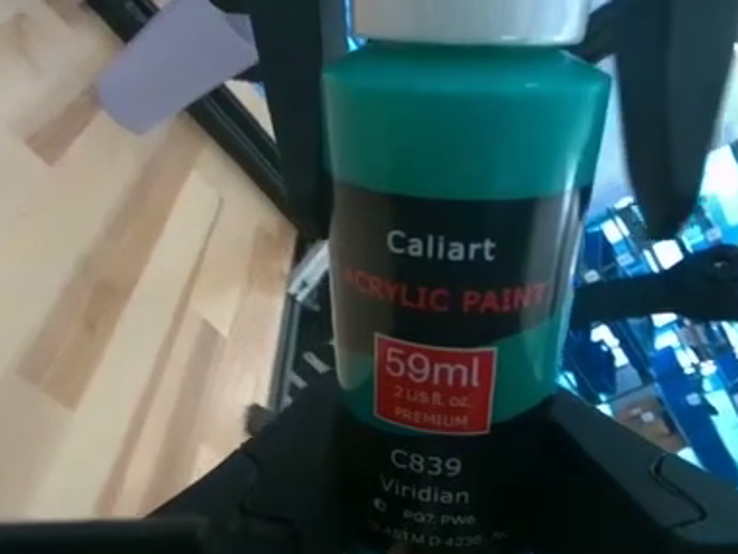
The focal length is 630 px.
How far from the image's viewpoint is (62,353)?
36.7 cm

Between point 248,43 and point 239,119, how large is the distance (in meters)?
0.199

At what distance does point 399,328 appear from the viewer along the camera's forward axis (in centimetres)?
7.6

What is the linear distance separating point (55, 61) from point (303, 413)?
19.98 inches

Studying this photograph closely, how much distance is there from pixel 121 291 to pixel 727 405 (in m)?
4.898

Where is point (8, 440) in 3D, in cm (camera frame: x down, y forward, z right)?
(8.1, 31.4, -17.9)

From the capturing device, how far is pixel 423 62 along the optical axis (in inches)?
2.70

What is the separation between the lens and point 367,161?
0.234 feet

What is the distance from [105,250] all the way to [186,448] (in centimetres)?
14.7

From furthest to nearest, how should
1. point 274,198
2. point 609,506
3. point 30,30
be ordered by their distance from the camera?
1. point 274,198
2. point 30,30
3. point 609,506

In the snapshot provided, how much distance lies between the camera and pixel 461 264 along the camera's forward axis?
0.235 ft

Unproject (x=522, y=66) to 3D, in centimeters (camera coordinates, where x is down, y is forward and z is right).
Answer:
(-2.3, 6.7, 1.7)

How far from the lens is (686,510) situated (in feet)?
0.200

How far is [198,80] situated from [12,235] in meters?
0.196

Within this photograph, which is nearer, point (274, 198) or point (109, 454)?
point (109, 454)

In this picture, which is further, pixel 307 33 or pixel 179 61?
pixel 179 61

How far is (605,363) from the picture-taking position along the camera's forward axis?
15.417 feet

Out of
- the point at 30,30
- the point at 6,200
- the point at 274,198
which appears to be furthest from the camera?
the point at 274,198

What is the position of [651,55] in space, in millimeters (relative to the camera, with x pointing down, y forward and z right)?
(-29, 79, 36)

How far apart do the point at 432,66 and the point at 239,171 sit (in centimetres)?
62.4

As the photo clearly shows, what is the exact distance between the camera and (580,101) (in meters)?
0.067

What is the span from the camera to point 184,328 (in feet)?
1.538

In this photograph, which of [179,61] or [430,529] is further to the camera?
[179,61]
